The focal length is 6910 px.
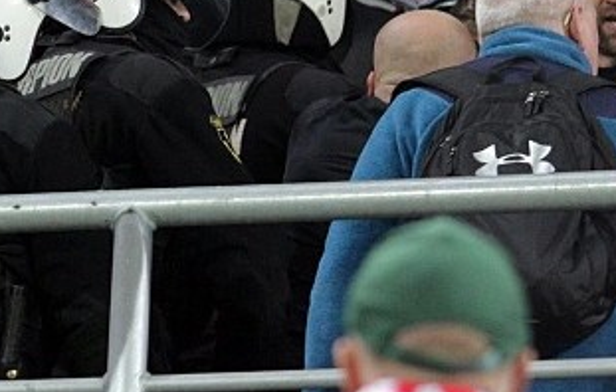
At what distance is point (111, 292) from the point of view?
49.1ft

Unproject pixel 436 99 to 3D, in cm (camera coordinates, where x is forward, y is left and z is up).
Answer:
(1491, -28, 21)

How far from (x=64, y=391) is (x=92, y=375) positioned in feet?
2.08

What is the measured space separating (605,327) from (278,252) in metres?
2.04

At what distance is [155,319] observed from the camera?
613 inches

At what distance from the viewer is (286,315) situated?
1617 cm

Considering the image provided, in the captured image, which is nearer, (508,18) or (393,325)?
(393,325)

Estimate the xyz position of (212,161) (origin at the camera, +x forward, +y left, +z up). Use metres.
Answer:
(16.41, 0.23, 0.08)

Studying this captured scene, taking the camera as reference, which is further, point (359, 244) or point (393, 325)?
point (359, 244)

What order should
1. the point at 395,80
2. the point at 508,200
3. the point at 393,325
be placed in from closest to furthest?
the point at 393,325, the point at 508,200, the point at 395,80

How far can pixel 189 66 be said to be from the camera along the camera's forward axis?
18216 millimetres

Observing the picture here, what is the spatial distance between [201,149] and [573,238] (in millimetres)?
2198

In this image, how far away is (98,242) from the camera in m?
15.6

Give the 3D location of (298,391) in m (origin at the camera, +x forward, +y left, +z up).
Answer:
(15.83, 0.02, -0.45)

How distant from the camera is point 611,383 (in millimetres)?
14357

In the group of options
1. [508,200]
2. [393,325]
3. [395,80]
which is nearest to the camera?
[393,325]

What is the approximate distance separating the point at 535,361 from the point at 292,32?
167 inches

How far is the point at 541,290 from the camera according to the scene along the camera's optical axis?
14089 millimetres

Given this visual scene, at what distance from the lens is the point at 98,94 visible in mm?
16747

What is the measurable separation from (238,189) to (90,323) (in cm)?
77

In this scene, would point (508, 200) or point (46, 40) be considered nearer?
point (508, 200)

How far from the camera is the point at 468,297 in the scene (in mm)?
9010

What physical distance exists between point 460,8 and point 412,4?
155 centimetres
